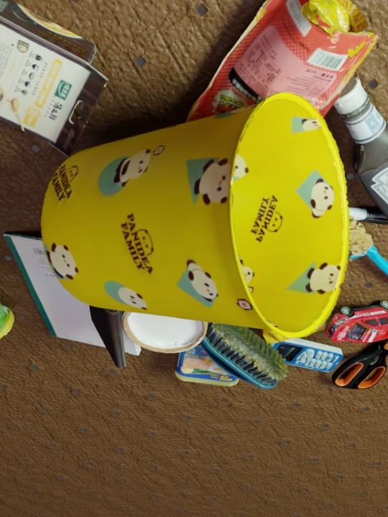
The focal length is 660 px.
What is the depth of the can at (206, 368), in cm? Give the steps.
Endpoints: (175, 372), (239, 380)
True span ≈ 9.8 cm
Span in pixels = √((239 - 175)² + (380 - 372)²) = 64 px
Distance = focal length × true span / span in pixels = 660 × 9.8 / 64 = 101.1 cm
